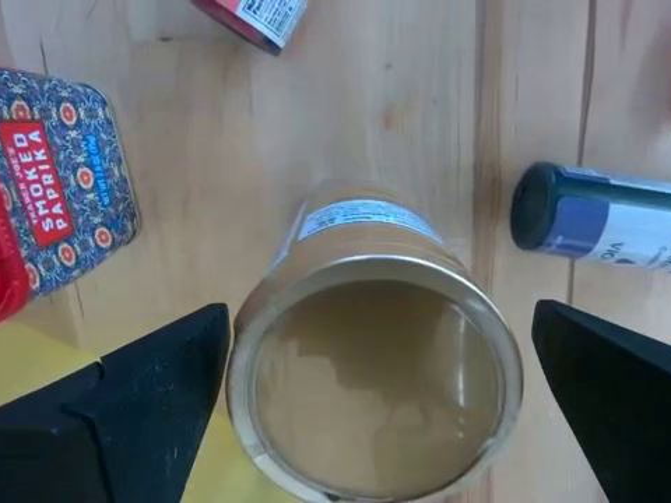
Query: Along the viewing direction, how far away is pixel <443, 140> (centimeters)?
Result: 18.2
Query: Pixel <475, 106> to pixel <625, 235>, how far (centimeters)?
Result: 7.3
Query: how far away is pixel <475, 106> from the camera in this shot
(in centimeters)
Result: 17.8
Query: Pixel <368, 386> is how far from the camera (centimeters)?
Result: 8.8
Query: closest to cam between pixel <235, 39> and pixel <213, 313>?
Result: pixel <213, 313>
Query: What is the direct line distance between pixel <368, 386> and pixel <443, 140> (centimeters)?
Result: 12.3
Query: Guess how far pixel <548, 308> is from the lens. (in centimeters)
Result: 10.0
